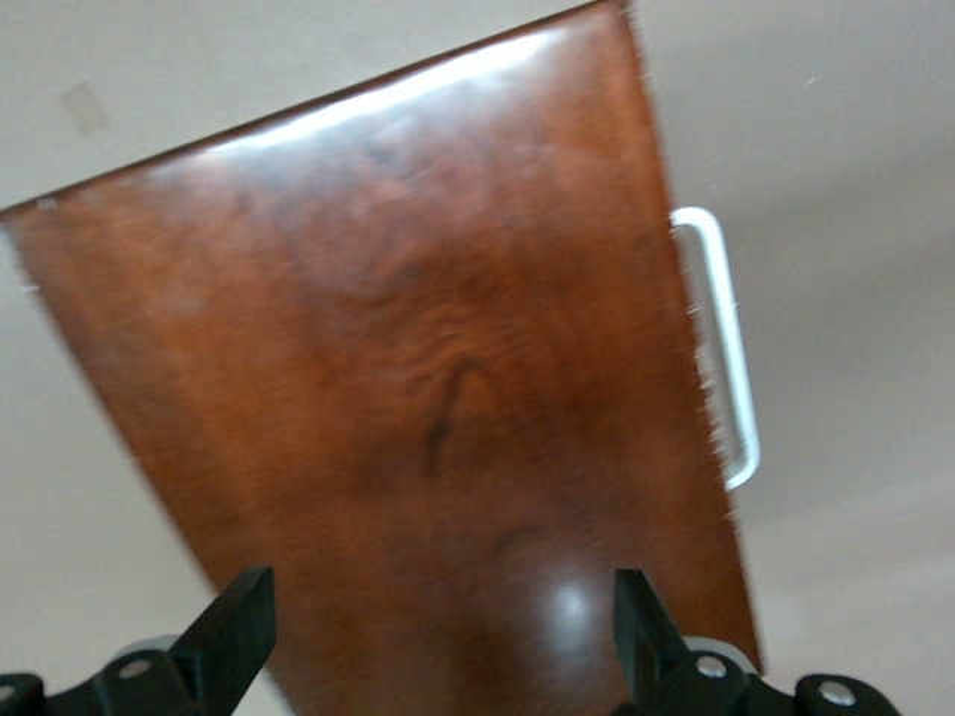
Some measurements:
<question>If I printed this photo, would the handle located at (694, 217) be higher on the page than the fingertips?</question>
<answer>Yes</answer>
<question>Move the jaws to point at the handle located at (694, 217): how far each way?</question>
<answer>Right by 17.0 centimetres, up by 14.9 centimetres</answer>
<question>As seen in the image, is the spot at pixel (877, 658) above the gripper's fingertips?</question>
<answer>No</answer>
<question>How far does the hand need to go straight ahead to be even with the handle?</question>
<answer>28.5 centimetres</answer>
